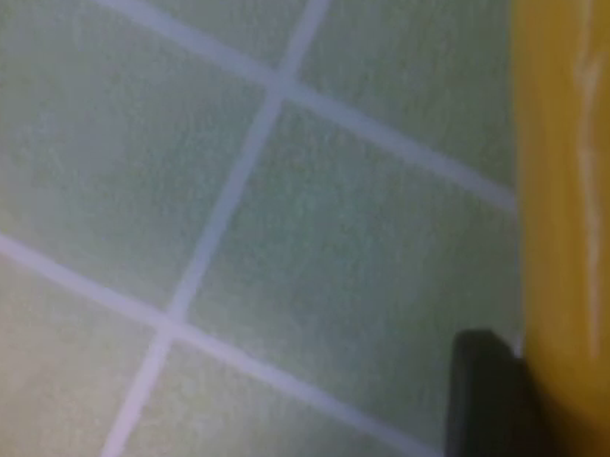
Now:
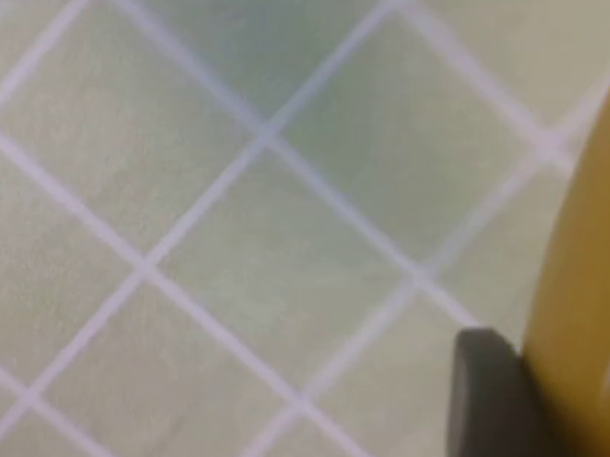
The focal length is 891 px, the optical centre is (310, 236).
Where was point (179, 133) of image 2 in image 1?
out of view
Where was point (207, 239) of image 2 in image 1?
out of view
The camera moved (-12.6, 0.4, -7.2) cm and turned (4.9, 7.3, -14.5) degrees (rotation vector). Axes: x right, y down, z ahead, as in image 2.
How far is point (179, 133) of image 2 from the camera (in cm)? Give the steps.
Match in image 1: out of view, so can't triangulate
Estimated depth ≈ 20.3 cm
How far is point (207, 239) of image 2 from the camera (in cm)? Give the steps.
Match in image 1: out of view, so can't triangulate
Estimated depth ≈ 20.7 cm
